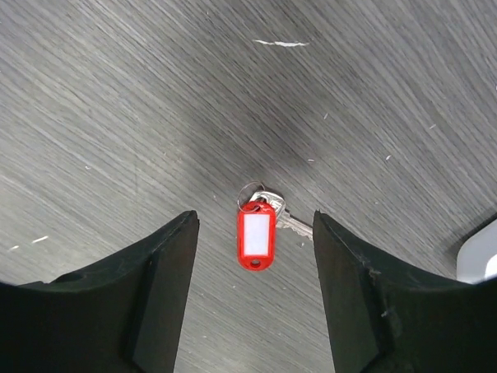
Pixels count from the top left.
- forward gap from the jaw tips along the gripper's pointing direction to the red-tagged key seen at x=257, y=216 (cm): 2
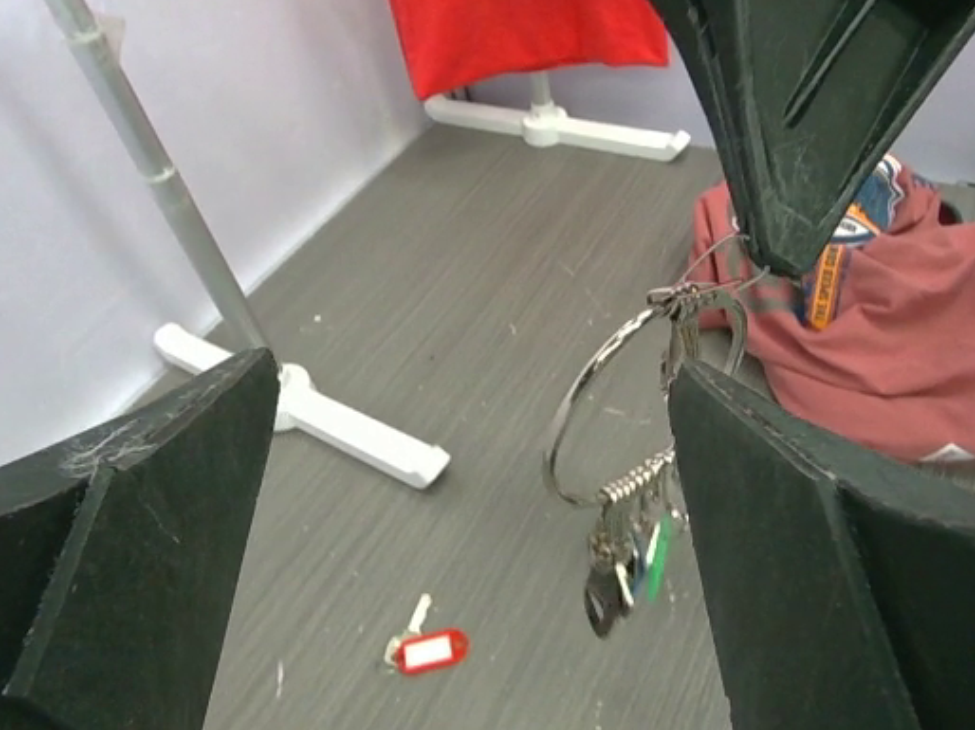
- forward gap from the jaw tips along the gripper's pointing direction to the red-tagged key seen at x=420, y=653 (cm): 4
